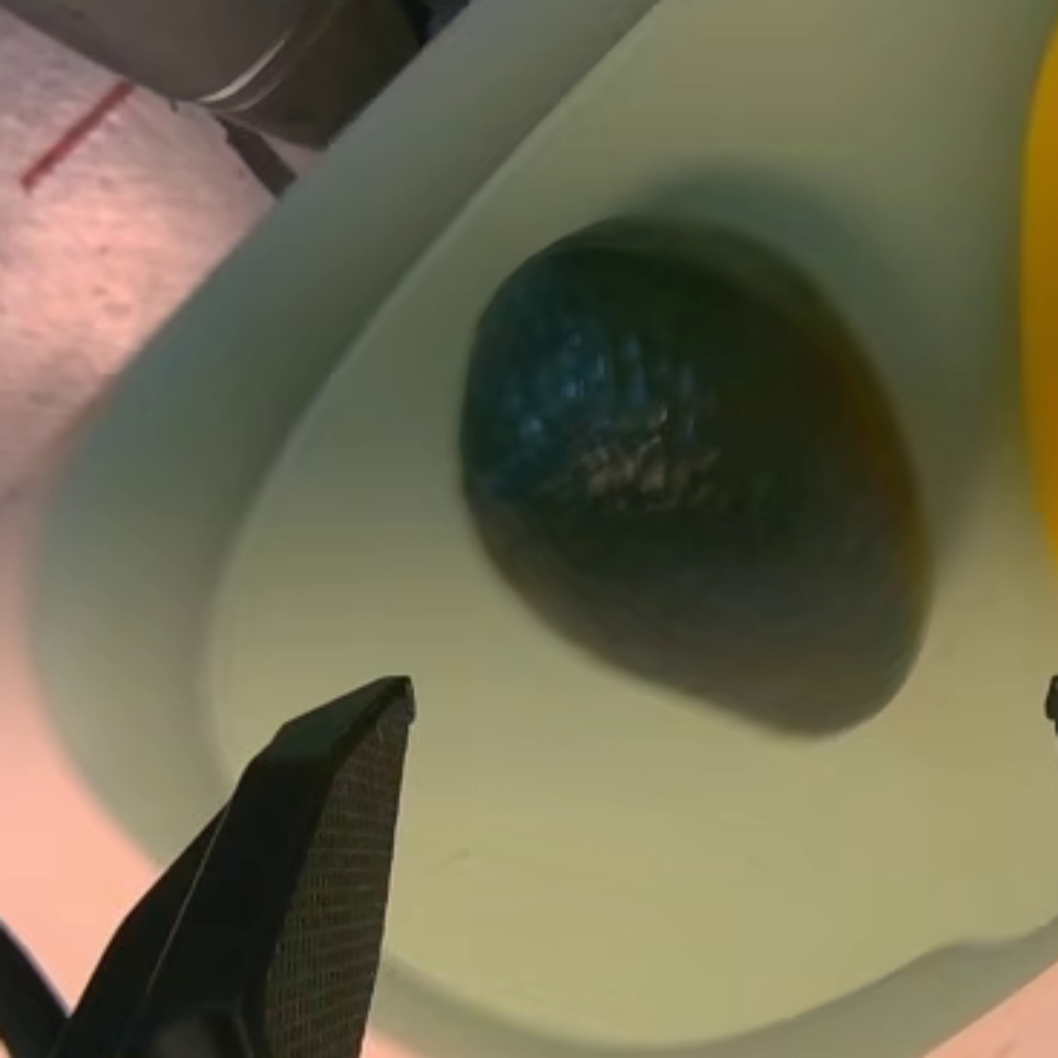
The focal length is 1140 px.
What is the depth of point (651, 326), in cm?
14.1
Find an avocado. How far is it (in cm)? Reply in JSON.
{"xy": [688, 478], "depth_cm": 14.3}
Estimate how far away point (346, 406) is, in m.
0.174
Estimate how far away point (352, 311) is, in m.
0.168
